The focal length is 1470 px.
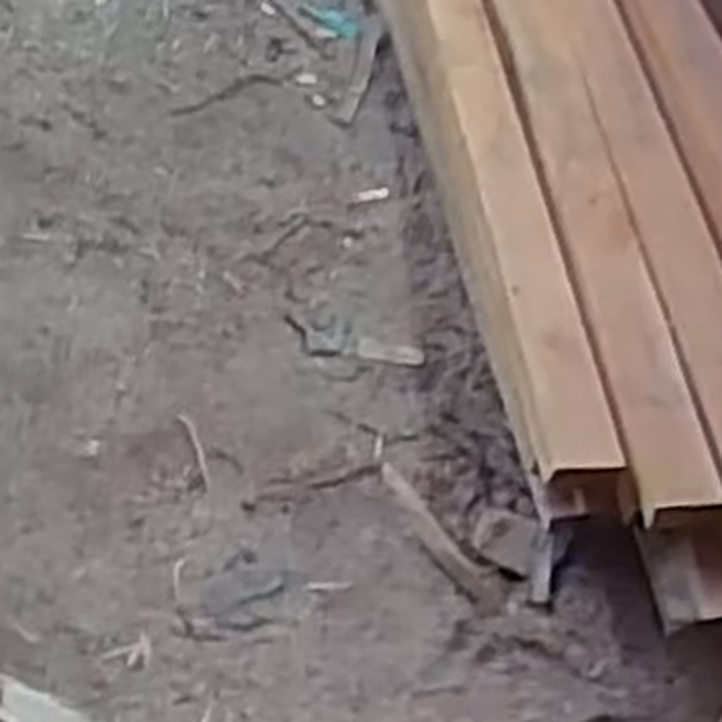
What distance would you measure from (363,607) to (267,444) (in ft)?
0.732

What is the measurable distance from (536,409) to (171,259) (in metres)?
0.525

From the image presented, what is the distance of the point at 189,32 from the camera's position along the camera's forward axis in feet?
6.815

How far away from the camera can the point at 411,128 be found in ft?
6.475

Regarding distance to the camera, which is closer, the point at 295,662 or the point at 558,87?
the point at 295,662

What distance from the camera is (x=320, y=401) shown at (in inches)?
69.97

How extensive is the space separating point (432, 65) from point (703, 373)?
532 millimetres

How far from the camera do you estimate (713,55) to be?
80.06 inches

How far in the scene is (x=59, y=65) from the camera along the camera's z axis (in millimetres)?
1995

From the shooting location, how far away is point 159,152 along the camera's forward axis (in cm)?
193.0

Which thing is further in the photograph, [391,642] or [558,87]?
[558,87]

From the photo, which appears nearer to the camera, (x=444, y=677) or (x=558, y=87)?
(x=444, y=677)

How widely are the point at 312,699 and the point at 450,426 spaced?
35.7 centimetres

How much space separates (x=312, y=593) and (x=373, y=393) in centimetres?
25.4

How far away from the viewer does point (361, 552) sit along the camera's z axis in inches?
67.02

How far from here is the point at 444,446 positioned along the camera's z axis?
1.751m

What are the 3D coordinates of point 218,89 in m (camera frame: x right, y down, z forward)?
(-0.198, -0.379, 2.012)

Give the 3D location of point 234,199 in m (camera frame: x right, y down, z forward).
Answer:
(-0.165, -0.211, 1.899)

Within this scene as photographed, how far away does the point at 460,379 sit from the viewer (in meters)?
1.797

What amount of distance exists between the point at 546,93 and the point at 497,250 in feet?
0.940

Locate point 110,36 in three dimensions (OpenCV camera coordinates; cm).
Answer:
(-35.6, -46.2, 203.8)
